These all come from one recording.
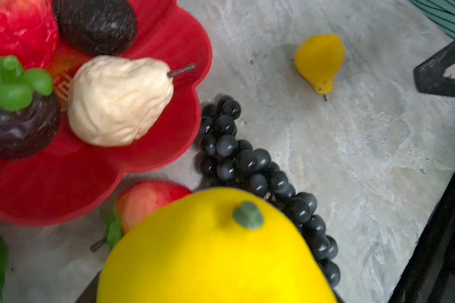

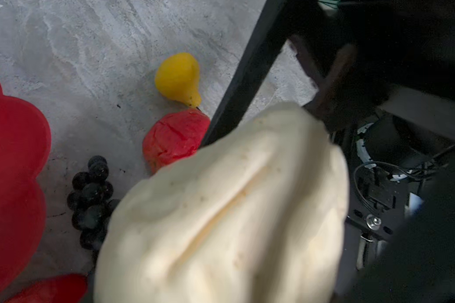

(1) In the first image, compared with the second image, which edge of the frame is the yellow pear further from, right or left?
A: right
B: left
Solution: B
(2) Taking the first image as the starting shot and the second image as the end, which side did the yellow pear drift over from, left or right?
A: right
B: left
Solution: A
